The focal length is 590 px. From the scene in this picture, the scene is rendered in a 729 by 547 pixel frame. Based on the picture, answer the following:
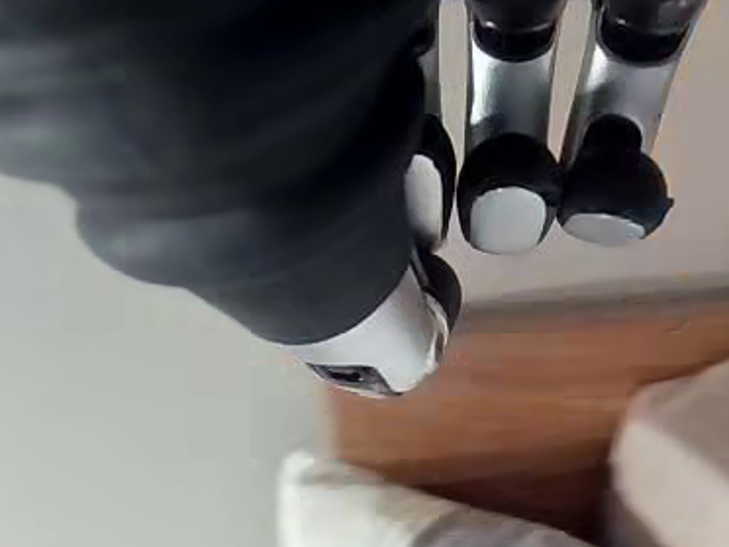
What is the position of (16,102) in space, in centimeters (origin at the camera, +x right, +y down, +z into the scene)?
(-3.3, -1.6, 6.2)

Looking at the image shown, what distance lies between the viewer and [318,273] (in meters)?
0.076

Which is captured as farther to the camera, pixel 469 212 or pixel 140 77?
pixel 469 212

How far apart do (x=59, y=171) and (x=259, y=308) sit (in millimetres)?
27

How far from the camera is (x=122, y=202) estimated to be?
0.224ft

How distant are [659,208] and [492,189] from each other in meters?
0.033

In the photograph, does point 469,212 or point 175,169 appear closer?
point 175,169

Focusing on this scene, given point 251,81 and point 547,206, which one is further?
point 547,206

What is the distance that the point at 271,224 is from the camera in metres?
0.068

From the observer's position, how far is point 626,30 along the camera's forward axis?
115 millimetres

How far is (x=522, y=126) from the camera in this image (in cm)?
13.1

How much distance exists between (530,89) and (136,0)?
9.8cm

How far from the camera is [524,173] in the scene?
0.121 meters

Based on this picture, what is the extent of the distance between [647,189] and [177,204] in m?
0.091

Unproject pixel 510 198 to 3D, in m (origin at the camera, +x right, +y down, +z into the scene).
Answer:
(0.030, -0.015, 0.120)

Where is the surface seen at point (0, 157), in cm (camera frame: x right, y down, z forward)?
(-3.8, -1.2, 6.8)

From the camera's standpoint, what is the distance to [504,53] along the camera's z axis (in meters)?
0.124

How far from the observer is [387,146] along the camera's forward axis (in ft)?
0.242

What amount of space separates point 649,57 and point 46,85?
0.357 ft

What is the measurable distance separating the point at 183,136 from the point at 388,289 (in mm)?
41

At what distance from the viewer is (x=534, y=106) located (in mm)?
132
